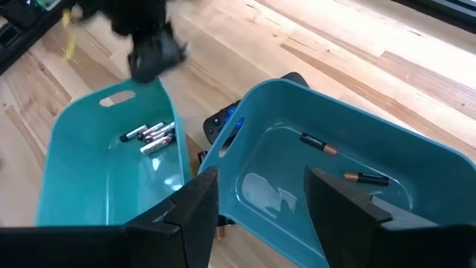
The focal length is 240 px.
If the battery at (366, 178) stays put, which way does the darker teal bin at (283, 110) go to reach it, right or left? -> right
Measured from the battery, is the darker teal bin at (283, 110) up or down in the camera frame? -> up
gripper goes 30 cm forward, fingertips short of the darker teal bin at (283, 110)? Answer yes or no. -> no
